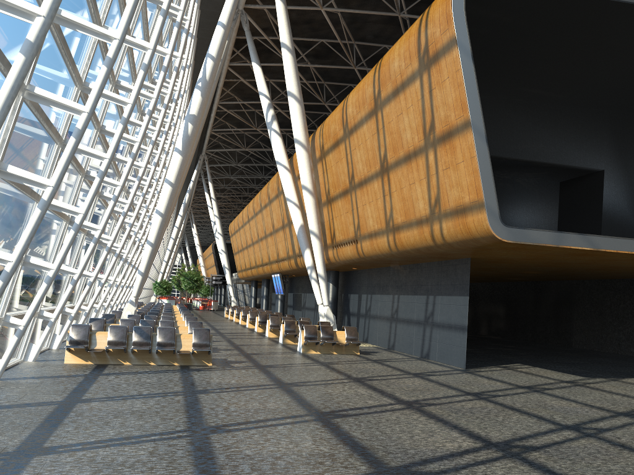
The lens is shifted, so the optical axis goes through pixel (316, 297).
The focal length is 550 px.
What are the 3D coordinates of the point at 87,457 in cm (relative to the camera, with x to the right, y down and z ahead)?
(-233, 164, 555)

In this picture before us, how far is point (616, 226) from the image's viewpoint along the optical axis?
18.8m

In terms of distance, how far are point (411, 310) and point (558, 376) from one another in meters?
5.40

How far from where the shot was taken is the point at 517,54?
14.2 m

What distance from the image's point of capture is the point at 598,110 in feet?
60.8

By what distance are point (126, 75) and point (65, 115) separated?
16.1 feet

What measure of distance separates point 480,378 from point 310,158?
11005mm

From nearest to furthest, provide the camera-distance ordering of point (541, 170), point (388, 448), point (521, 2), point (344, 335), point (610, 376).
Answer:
point (388, 448) → point (521, 2) → point (610, 376) → point (344, 335) → point (541, 170)

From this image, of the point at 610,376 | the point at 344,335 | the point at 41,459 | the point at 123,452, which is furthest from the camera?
the point at 344,335

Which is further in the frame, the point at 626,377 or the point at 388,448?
the point at 626,377

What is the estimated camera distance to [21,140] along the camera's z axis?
7.99 m

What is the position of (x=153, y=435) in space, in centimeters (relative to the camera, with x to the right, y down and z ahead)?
(-194, 166, 650)

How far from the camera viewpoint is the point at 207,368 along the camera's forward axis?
12.5m

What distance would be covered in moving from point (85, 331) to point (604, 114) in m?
17.7

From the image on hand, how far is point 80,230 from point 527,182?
50.9 ft

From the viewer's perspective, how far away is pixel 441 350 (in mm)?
16152

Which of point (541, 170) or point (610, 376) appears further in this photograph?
point (541, 170)

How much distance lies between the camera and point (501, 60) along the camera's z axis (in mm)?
14586

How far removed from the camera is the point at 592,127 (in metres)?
18.5

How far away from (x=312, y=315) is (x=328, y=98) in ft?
70.6

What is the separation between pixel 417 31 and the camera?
12.0 meters

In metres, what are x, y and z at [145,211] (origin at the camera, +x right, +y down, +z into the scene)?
(-6.46, -3.19, 20.52)

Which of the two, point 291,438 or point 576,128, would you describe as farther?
point 576,128
